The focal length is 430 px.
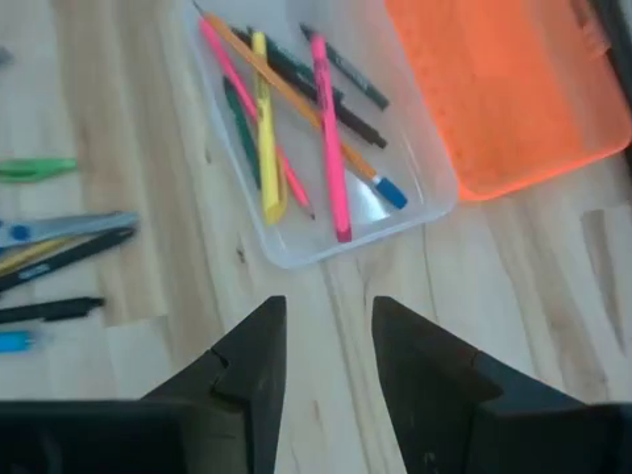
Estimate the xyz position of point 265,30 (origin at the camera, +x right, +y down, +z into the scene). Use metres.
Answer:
(-0.039, -0.156, 0.322)

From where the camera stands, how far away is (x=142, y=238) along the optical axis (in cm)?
29.4

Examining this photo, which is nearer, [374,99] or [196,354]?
[196,354]

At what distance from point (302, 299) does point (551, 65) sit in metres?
0.26

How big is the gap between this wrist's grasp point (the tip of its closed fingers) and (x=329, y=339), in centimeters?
19.6

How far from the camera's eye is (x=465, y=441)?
6.3cm

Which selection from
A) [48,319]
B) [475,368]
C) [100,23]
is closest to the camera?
[475,368]

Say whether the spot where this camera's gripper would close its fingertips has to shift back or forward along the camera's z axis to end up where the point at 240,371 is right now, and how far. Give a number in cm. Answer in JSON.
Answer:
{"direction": "back", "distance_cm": 4.3}

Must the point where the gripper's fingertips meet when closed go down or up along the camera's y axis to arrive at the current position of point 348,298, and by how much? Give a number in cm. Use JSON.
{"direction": "down", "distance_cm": 2.4}

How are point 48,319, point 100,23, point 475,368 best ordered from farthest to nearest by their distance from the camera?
point 100,23 → point 48,319 → point 475,368

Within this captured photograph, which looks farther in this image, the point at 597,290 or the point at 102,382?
the point at 597,290

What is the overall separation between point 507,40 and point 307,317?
26.1cm

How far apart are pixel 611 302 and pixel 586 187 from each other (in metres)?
0.09

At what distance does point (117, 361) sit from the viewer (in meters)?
0.28

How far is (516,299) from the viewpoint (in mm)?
317

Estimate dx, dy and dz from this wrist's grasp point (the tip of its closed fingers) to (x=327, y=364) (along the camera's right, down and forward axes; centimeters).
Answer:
(0.4, 6.9, 18.7)

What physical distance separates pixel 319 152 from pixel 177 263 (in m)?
0.13

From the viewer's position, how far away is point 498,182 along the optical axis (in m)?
0.32

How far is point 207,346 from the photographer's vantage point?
28.9cm

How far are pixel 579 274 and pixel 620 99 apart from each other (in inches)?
4.97

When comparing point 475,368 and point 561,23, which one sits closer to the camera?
point 475,368

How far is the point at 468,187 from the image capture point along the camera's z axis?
0.31 meters

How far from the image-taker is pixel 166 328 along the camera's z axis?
0.945ft

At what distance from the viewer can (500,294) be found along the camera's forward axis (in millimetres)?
316

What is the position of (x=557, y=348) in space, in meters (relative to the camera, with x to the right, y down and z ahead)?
(0.172, 0.080, 0.315)

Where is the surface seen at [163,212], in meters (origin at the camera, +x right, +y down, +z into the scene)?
(-0.109, -0.017, 0.298)

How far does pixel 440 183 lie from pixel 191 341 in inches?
7.95
